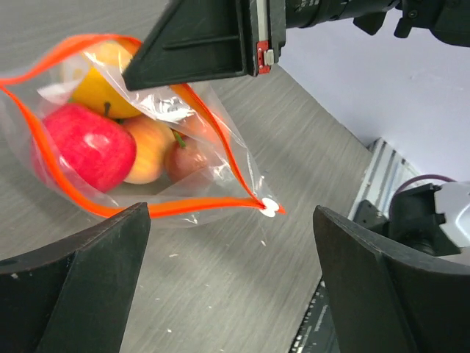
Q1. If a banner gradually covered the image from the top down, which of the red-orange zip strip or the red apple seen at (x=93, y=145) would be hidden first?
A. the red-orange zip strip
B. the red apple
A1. A

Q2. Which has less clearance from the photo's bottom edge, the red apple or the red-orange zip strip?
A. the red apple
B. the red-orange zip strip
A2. A

